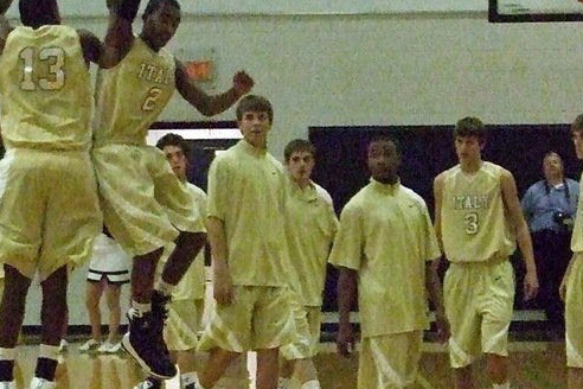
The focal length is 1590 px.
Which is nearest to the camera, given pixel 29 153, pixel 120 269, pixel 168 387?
pixel 29 153

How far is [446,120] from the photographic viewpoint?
16.9m

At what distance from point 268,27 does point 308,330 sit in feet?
25.5

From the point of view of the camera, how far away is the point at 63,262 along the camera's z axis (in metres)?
7.45

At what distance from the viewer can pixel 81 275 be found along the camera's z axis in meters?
16.5

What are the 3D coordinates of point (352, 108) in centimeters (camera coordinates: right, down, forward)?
(64, -90, 1686)

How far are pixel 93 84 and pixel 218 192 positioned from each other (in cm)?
119

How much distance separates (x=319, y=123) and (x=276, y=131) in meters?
0.47

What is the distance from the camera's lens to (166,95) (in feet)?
26.3

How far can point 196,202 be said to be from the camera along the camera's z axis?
28.8 ft

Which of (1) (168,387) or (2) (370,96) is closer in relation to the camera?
(1) (168,387)

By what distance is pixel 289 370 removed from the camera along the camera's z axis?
10415 mm

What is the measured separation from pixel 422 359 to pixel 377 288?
662 centimetres

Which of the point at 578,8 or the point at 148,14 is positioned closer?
the point at 148,14

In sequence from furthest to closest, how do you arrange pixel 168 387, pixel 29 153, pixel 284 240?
pixel 168 387 → pixel 284 240 → pixel 29 153

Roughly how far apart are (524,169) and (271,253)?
335 inches

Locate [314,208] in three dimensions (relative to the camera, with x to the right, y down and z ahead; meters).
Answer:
(0.14, 0.08, 9.57)

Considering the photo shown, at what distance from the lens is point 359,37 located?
16848mm

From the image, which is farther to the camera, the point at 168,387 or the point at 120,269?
the point at 120,269

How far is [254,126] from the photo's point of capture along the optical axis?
28.8ft

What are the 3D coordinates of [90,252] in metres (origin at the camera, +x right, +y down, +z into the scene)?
(-0.95, 0.27, 7.48)

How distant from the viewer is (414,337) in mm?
8141

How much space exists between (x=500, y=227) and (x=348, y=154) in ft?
25.1
